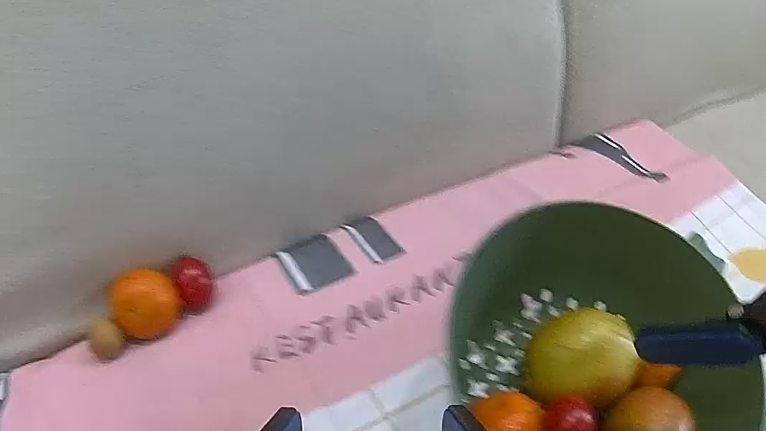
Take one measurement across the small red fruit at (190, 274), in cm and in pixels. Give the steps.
Physical size ≈ 3.8 cm
Opposite edges: (181, 256), (207, 307)
Apparent size = √((207 - 181)² + (307 - 256)²) = 57 px
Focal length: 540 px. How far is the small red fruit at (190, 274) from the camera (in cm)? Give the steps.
Distance from the camera = focal length · physical size / apparent size = 540 · 3.8 / 57 = 36.0 cm
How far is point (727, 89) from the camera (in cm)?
57.3
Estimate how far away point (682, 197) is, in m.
0.418
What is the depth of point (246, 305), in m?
0.350
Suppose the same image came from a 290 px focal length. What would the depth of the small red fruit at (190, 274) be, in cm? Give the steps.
Distance from the camera = focal length · physical size / apparent size = 290 · 3.8 / 57 = 19.3 cm
